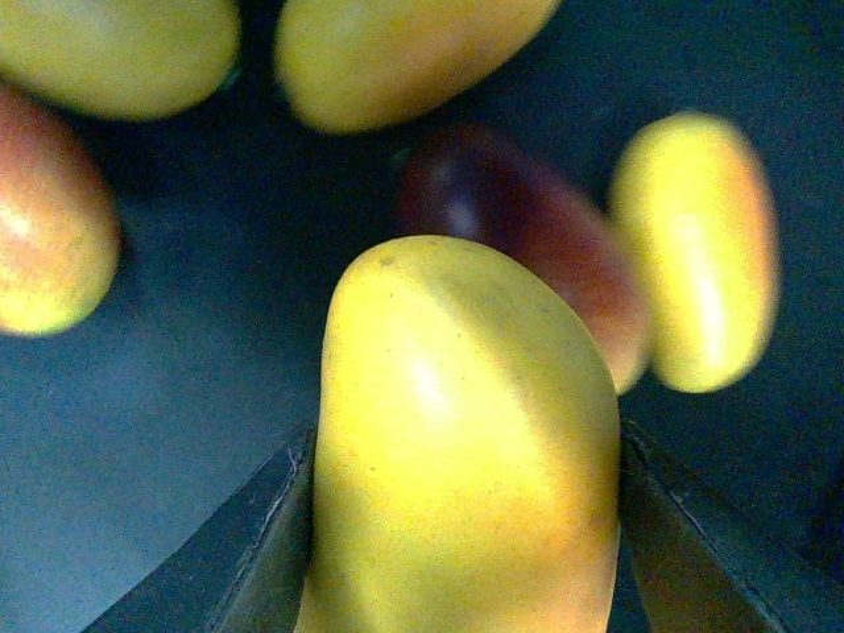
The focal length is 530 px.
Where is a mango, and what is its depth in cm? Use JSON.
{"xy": [467, 467], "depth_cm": 7.5}
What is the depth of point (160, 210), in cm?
18.0
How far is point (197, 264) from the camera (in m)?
0.185
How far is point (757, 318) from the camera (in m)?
0.215
